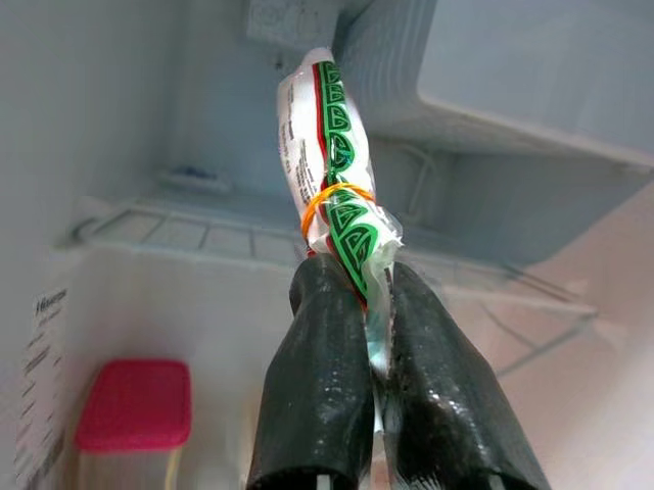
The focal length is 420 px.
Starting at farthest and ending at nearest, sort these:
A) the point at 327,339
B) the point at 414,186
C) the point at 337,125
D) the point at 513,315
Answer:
1. the point at 414,186
2. the point at 513,315
3. the point at 337,125
4. the point at 327,339

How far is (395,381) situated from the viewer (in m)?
0.06

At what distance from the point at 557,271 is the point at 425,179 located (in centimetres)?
20.1

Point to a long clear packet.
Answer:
[336,168]

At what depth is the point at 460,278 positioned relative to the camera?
33.5 centimetres

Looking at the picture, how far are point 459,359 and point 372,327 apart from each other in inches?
0.65

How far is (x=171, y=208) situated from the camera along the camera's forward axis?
0.31 meters

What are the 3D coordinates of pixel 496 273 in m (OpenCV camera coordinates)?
(0.145, 0.028, 0.355)

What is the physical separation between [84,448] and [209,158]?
280 millimetres

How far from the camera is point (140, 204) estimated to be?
304mm

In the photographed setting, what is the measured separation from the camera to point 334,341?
64 millimetres

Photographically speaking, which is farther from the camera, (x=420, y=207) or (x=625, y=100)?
(x=420, y=207)

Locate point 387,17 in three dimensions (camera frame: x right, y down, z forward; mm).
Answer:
(41, -152, 279)

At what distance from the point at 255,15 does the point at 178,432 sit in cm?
35.8

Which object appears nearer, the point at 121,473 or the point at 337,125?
the point at 337,125

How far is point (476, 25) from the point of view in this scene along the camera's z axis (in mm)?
214

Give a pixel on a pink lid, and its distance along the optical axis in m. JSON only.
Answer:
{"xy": [134, 404], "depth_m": 0.257}

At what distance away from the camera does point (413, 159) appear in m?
0.47

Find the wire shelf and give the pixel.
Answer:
[205, 239]

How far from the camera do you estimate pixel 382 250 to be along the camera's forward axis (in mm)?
81
